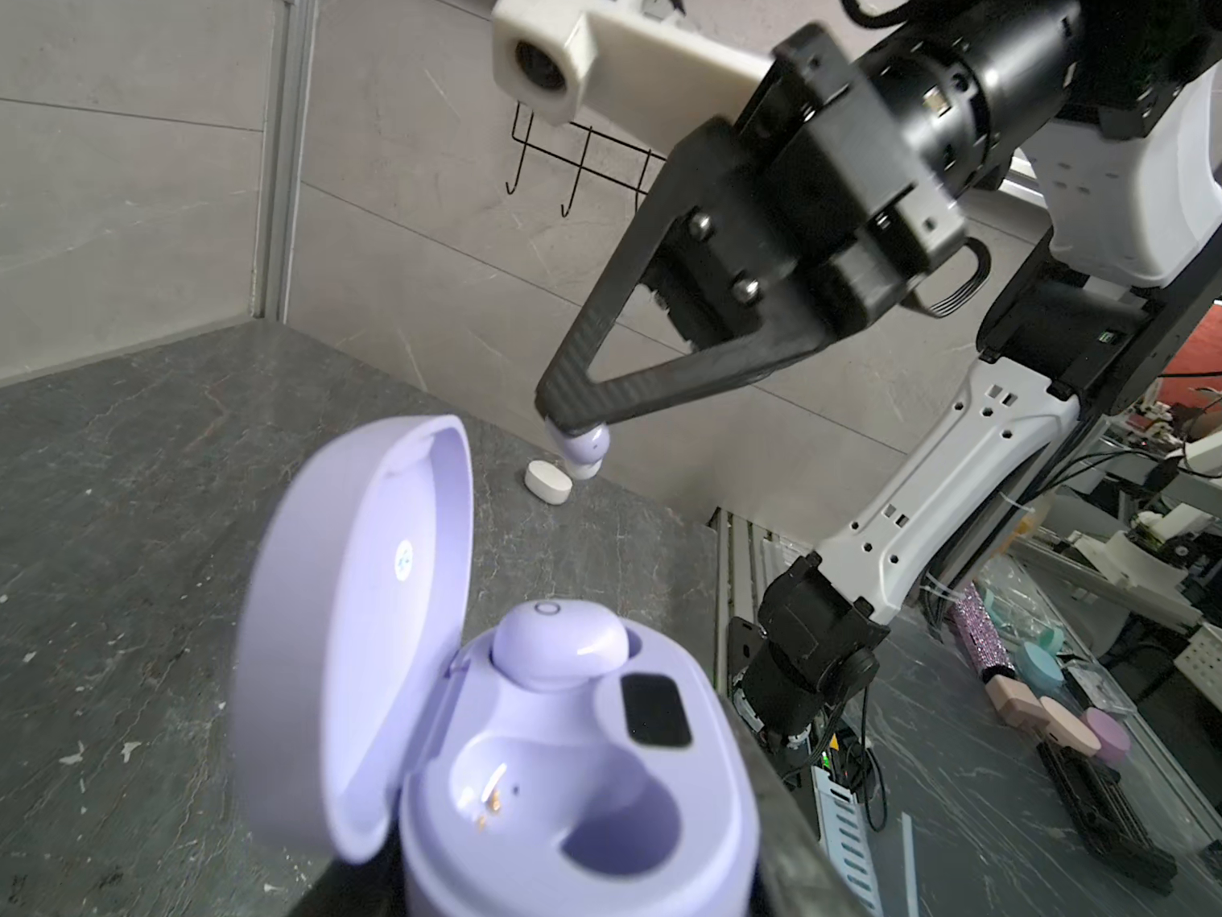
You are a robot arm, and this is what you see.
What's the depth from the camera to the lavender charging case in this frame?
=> ~0.060 m
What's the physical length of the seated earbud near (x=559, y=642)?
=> ~0.021 m
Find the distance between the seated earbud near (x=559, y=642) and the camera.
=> ~0.080 m
